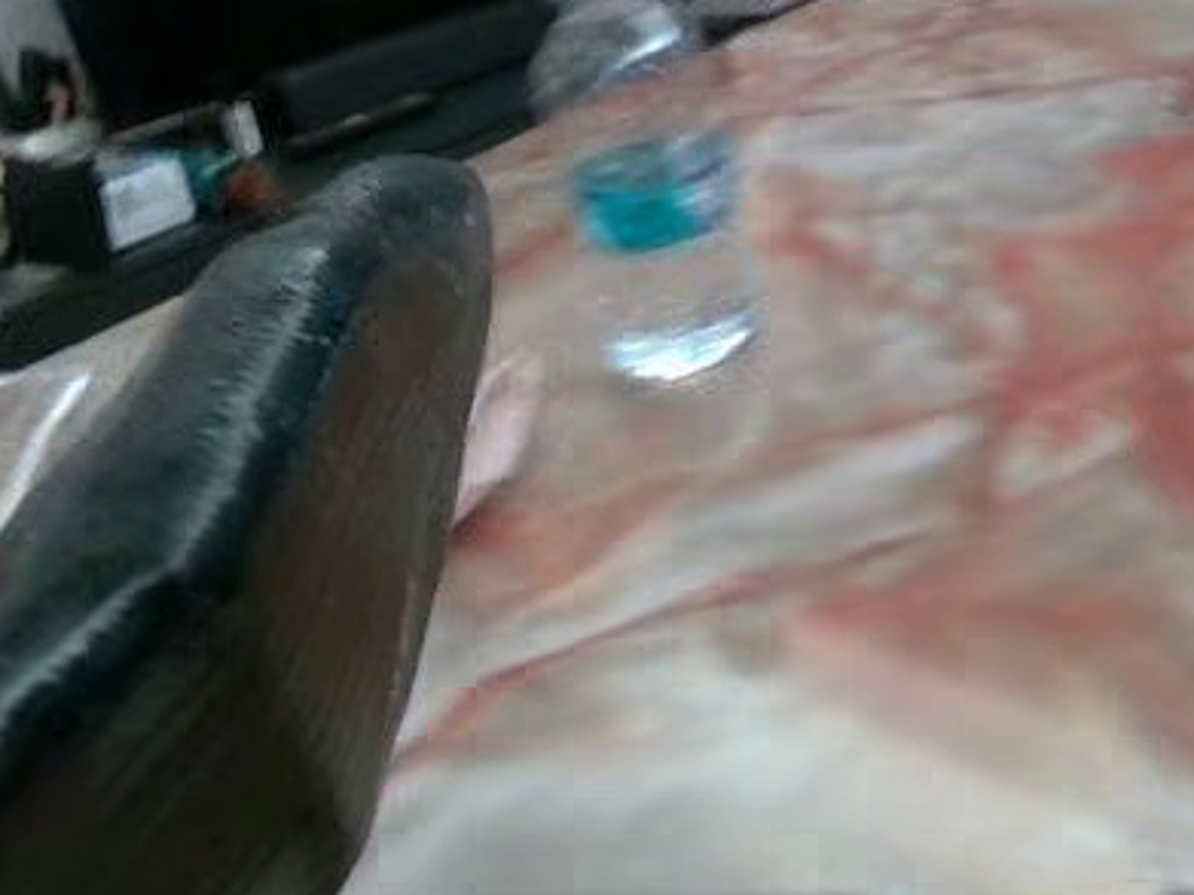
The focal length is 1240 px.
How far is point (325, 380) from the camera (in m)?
0.07
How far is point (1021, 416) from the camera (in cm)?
33.7
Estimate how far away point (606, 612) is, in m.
0.29
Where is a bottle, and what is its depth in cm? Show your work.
Position in the image: (630, 84)
Opposite edges: (565, 168), (724, 125)
Size in the image = √((724 - 565)² + (168 - 125)²) = 165 px
Actual size ≈ 5.0 cm
Distance = focal length · actual size / size in the image = 1240 · 5.0 / 165 = 37.6 cm
